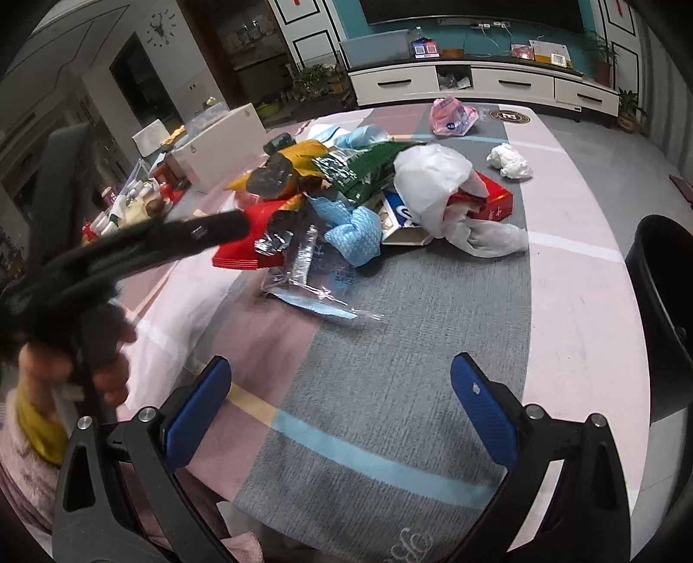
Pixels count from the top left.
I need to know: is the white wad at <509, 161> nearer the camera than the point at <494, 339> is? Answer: No
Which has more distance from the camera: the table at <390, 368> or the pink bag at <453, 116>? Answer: The pink bag
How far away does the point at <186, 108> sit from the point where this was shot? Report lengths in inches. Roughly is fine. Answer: 85 inches
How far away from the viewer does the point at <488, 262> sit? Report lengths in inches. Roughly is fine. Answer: 8 inches
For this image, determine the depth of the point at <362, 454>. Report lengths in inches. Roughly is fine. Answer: 6 inches
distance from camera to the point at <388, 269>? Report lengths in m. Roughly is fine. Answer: 0.23 meters
